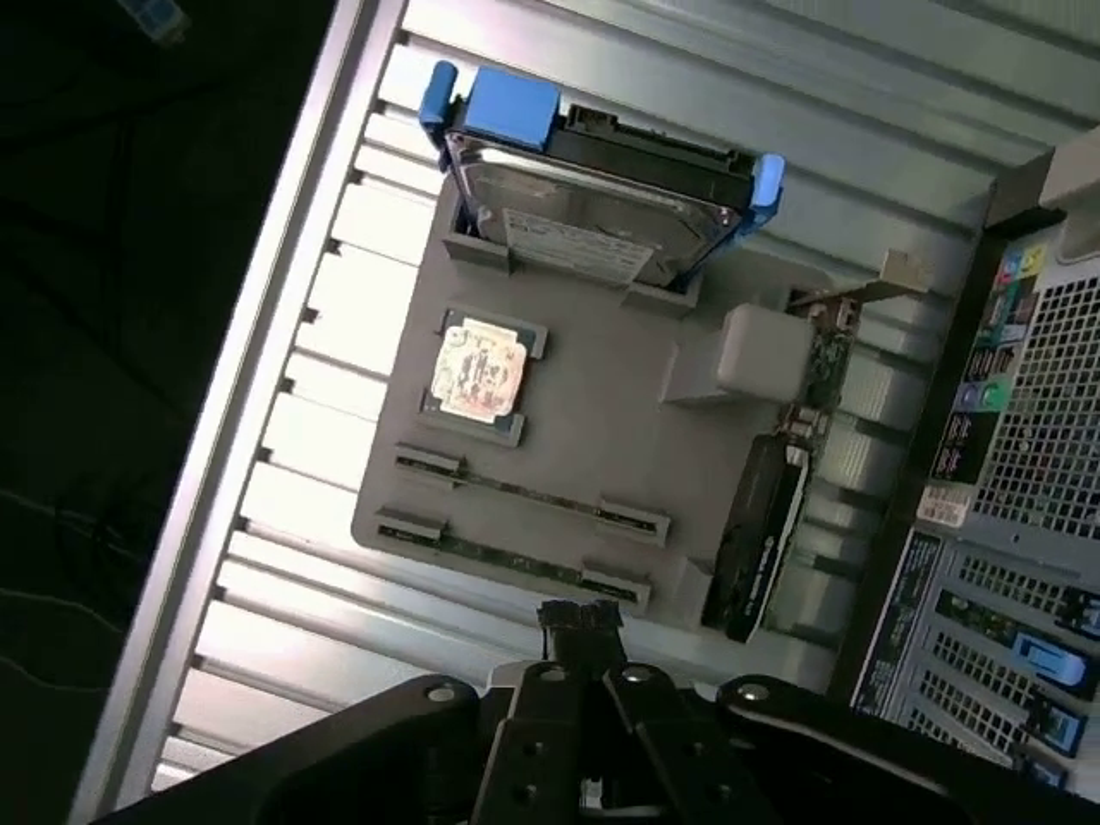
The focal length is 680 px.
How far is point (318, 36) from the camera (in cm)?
117.0
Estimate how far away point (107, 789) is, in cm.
36.4
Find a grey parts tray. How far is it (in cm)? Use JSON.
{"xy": [602, 488], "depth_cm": 35.9}
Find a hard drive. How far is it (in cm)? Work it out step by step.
Position in the image: (590, 196)
Edge pixels: (433, 140), (743, 237)
Span in pixels = √((743 - 433)² + (237 - 140)²) = 325 px
Actual span ≈ 11.1 cm
Distance = focal length × actual span / span in pixels = 680 × 11.1 / 325 = 23.2 cm
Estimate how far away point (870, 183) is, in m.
0.371
